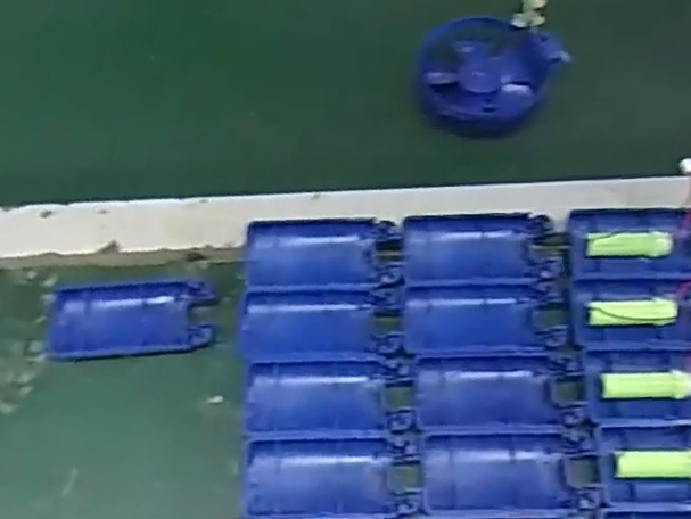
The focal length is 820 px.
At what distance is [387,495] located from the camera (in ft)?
1.43

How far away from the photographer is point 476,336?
480 millimetres

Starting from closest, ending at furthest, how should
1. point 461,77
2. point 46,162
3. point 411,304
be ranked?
point 411,304, point 461,77, point 46,162

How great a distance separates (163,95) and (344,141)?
175 mm

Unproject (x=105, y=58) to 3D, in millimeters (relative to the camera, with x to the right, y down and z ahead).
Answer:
(-219, -183, 746)

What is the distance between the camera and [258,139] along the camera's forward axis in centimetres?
73.4

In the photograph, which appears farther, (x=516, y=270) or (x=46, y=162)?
(x=46, y=162)

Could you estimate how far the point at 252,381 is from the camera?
47.1 centimetres

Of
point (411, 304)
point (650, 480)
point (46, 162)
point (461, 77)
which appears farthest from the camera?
point (46, 162)

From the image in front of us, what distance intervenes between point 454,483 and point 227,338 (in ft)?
0.52

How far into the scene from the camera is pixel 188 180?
74.0 centimetres

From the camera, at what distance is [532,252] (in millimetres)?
502

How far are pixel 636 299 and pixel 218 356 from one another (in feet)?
0.83

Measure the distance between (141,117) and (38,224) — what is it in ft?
0.81

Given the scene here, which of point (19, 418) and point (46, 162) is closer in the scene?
point (19, 418)

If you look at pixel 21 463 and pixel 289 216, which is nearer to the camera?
pixel 21 463

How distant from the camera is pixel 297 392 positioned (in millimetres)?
474

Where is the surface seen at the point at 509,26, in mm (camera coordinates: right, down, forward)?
(119, -168, 593)

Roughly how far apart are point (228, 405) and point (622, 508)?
8.74 inches

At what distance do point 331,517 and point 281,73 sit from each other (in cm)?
43.1

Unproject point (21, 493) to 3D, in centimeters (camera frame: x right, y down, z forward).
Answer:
(-18.0, 13.0, 45.0)

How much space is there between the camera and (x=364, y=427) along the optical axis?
1.486ft

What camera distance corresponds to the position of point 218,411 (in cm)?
46.9
